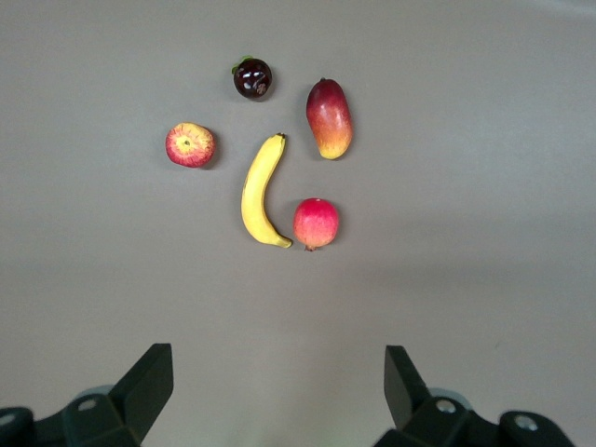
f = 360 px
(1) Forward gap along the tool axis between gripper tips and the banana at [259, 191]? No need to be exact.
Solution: ~44 centimeters
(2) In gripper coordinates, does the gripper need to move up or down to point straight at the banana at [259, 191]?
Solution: up
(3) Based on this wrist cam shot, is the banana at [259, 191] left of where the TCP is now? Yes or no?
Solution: yes
